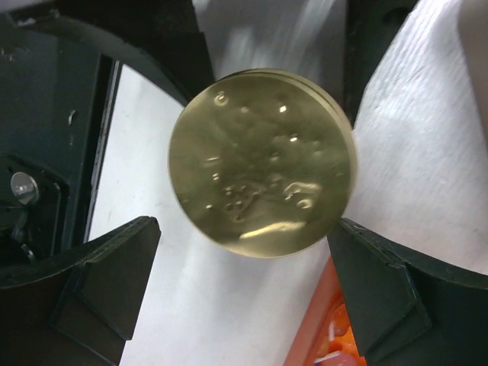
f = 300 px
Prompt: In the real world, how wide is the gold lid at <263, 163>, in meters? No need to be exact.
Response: 0.08 meters

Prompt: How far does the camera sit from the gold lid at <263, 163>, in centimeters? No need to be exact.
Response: 13 centimeters

